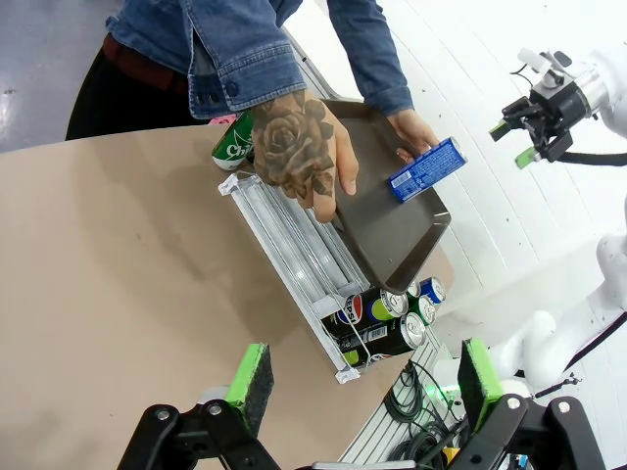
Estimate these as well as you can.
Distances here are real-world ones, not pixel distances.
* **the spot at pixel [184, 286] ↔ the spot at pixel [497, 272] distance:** 176 centimetres
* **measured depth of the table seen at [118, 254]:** 39 centimetres
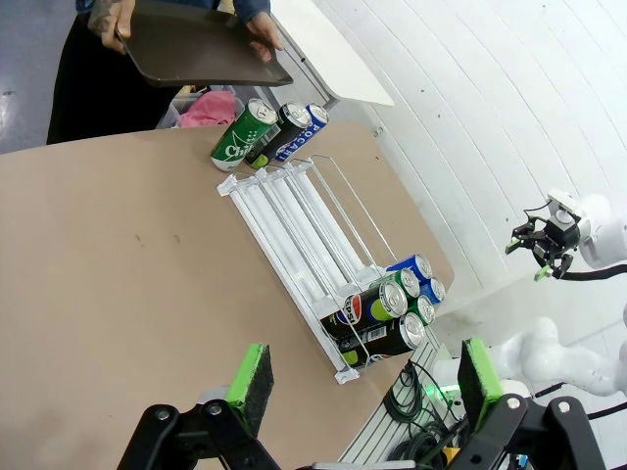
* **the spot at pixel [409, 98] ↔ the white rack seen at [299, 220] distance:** 138 centimetres
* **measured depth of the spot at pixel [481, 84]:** 148 centimetres
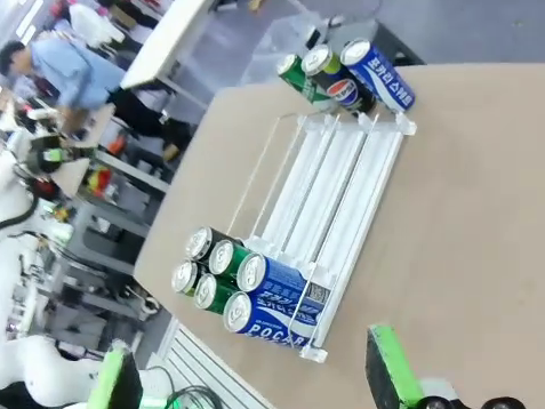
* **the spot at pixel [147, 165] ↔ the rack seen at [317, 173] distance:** 275 centimetres
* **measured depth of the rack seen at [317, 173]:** 72 centimetres
